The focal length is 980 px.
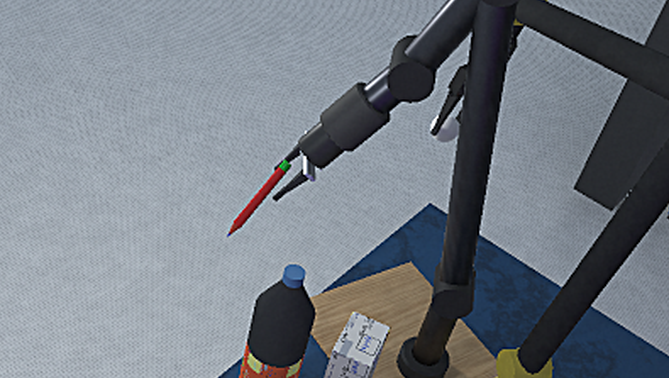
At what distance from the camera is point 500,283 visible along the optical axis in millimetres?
1864

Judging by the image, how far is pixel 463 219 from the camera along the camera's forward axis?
1.416 metres

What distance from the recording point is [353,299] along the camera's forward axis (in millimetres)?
1753

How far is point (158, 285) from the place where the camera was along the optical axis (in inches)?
112.63

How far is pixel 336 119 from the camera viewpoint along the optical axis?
137.6 centimetres

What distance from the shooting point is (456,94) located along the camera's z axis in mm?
1717

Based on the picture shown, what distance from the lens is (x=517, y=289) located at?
6.112 feet

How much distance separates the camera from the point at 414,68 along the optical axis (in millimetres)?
1322
